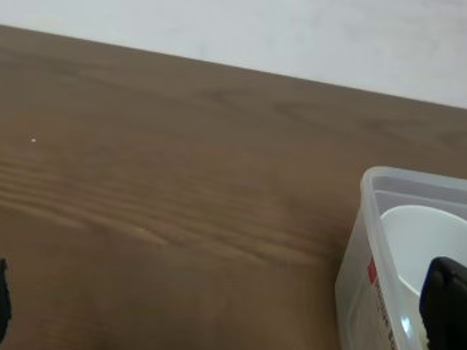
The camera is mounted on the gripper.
What is the fingertip distance to the container at (380, 342)? Report lengths in centimeters.
=> 14.2
